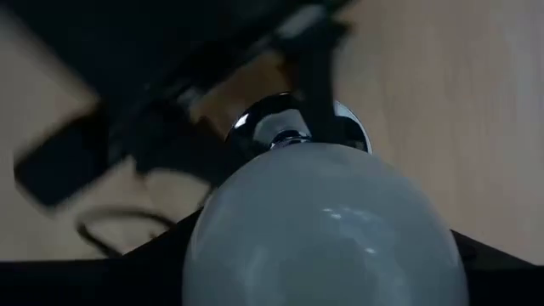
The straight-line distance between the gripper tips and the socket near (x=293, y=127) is 59 mm.
